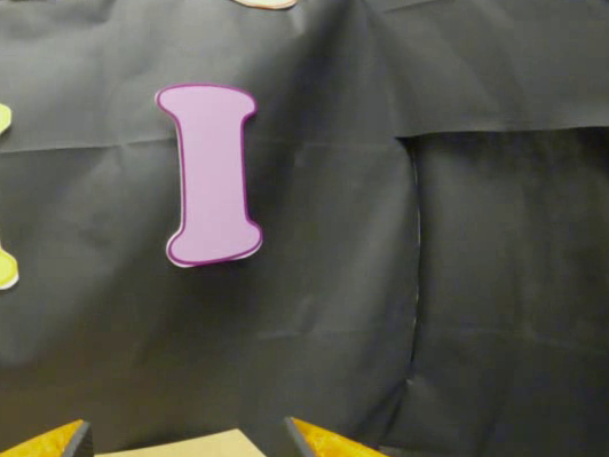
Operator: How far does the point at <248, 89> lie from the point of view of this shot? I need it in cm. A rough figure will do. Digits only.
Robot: 64
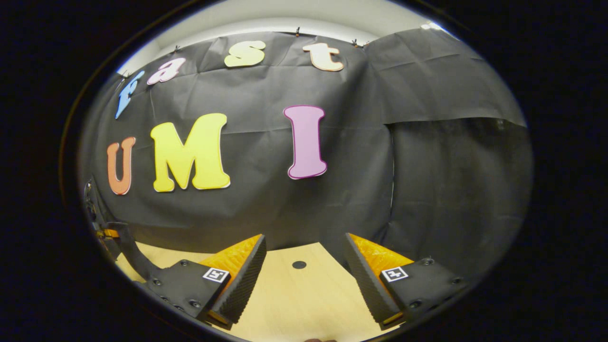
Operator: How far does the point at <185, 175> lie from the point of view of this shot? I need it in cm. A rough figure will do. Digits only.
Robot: 45
